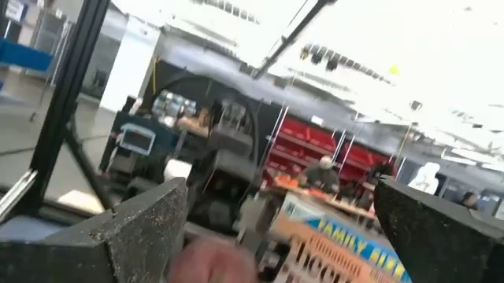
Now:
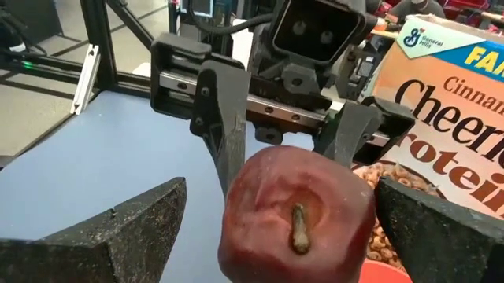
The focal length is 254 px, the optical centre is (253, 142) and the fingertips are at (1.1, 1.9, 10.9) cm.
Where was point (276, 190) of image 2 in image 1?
out of view
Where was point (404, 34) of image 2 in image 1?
[285, 206]
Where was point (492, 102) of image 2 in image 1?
[335, 256]
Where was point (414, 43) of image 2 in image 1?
[291, 213]
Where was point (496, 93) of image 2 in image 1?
[336, 250]
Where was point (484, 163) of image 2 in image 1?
out of view
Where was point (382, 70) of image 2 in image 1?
[275, 226]
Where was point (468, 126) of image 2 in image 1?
[327, 272]
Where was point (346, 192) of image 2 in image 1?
out of view
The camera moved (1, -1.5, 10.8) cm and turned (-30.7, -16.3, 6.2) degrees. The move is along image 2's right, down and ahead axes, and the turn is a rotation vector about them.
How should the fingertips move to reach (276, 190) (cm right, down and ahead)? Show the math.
Match in image 1: out of view, so can't triangulate
Depth by eye: about 9.0 cm
Right of the camera = (x - centre x) * depth / focal length = (276 - 253) * 9.0 / 254 = 0.8 cm
Down from the camera = (y - centre y) * depth / focal length = (190 - 142) * 9.0 / 254 = 1.7 cm
Offset = (right, down, depth) - fingertips = (0.8, 1.7, 9.0) - (1.1, 1.9, 10.9) = (-0.3, -0.2, -1.9) cm
Between the fingers? yes
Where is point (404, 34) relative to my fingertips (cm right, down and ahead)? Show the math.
Match in image 1: (285, 206)
Lens distortion: small
Without the rotation = (285, 206) rotated by (30.7, 16.3, -6.2) degrees = (366, 57)
Disparity in x = 366 - 404 = -38 px
Pixels from centre = 366 - 253 = 113 px
Depth = (focal length * move right - pixels from centre * move ahead) / disparity = (254 * 1 - 113 * 10.8) / (-38) = (254 - 1220.4) / (-38) = -966.4 / (-38) = 25.4 cm
Right of the camera: about 15.3 cm
Down from the camera: about -10.9 cm
Offset = (right, down, depth) - fingertips = (15.3, -10.9, 25.4) - (1.1, 1.9, 10.9) = (14.2, -12.8, 14.5) cm
Between the fingers? no
